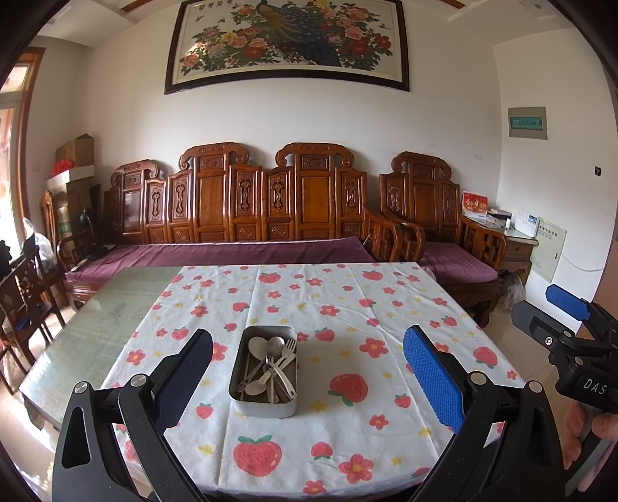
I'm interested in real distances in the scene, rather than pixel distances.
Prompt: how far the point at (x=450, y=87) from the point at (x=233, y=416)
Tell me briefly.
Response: Best guess: 233 cm.

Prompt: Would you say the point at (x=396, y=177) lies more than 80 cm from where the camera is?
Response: yes

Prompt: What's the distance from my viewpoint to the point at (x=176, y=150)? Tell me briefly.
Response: 139 cm from the camera.

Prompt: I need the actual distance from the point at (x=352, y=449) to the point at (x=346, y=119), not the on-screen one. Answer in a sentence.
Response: It's about 171 cm.

